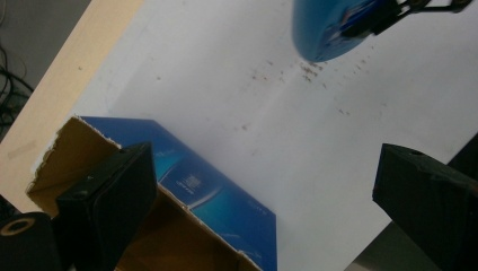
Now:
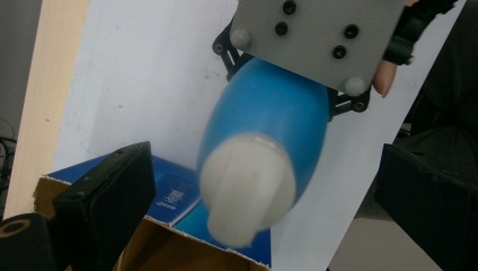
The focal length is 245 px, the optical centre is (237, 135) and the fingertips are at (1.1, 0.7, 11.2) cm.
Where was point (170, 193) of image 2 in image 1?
[188, 177]
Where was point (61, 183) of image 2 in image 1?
[90, 128]
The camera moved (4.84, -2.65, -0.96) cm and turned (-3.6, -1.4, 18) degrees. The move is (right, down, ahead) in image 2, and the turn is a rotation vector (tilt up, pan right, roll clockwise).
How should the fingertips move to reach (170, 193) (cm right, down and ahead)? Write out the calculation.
Same point in image 1: (188, 177)
Lens distortion: small
Without the rotation = (188, 177) rotated by (3.6, 1.4, -18) degrees = (207, 173)
Shift in x = 207 - 170 = 37 px
Pixels from centre = 207 - 237 = -30 px
Depth = (focal length * move right - pixels from centre * move ahead) / shift = (245 * 4.84 - (-30) * (-0.96)) / 37 = (1185.8 - 28.8) / 37 = 1157 / 37 = 31.3 cm
Right of the camera = (x - centre x) * depth / focal length = (170 - 237) * 31.3 / 245 = -8.6 cm
Down from the camera = (y - centre y) * depth / focal length = (193 - 135) * 31.3 / 245 = 7.4 cm
Offset = (right, down, depth) - fingertips = (-8.6, 7.4, 31.3) - (1.1, 0.7, 11.2) = (-9.7, 6.7, 20.1) cm
Between the fingers? no
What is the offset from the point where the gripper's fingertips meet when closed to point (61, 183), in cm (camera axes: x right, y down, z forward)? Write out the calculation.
Same point in image 1: (90, 128)
Lens distortion: small
Without the rotation = (90, 128) rotated by (3.6, 1.4, -18) degrees = (101, 157)
Shift in x = 101 - 61 = 40 px
Pixels from centre = 101 - 237 = -136 px
Depth = (focal length * move right - pixels from centre * move ahead) / shift = (245 * 4.84 - (-136) * (-0.96)) / 40 = (1185.8 - 130.56) / 40 = 1055.24 / 40 = 26.4 cm
Right of the camera ≈ -19.2 cm
Down from the camera ≈ 5.3 cm
Offset = (right, down, depth) - fingertips = (-19.2, 5.3, 26.4) - (1.1, 0.7, 11.2) = (-20.3, 4.6, 15.2) cm
Between the fingers? no
